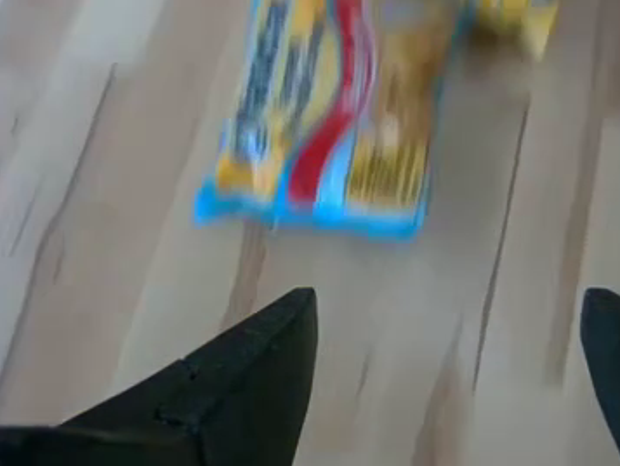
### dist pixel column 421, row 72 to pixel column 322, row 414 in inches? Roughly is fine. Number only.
7

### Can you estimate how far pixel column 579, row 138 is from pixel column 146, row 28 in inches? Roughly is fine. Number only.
10

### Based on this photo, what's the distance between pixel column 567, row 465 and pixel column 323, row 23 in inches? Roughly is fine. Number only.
10

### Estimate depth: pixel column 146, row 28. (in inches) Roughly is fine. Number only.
13

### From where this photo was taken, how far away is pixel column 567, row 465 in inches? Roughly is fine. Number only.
10

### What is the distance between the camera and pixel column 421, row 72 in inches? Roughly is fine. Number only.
11

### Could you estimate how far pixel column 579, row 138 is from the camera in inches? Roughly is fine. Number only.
12

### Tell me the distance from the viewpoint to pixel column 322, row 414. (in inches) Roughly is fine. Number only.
11

